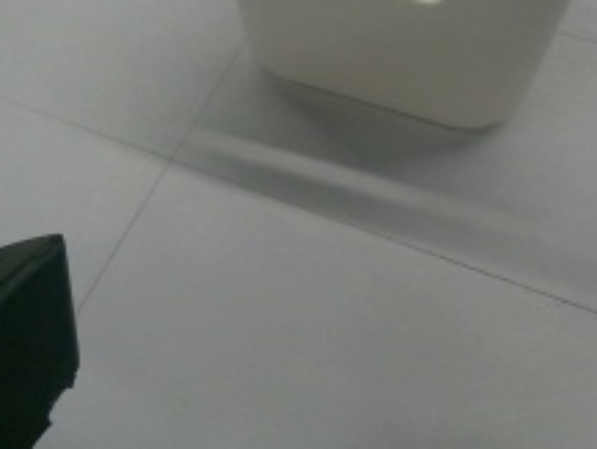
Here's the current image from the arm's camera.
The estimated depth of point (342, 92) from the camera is 19 centimetres.
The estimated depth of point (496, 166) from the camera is 18 centimetres.
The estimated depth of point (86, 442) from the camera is 15 centimetres.
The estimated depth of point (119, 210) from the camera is 18 centimetres.
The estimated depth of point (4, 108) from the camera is 20 centimetres.
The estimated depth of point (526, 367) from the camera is 15 centimetres.
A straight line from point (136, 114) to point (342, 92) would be 7 centimetres long.
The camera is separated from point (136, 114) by 20 centimetres.
